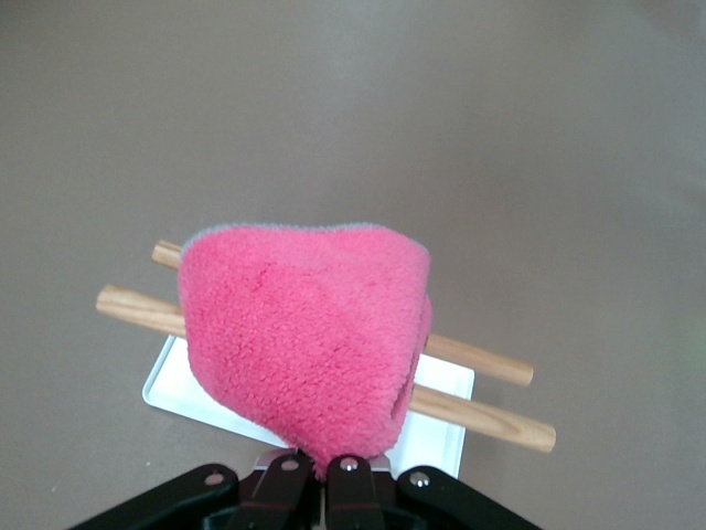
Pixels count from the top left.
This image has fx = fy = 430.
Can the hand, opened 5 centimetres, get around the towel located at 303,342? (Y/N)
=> N.
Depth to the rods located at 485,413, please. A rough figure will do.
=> 22 centimetres.
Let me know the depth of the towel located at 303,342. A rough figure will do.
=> 15 centimetres.
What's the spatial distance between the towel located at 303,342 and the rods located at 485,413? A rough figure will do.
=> 12 centimetres.
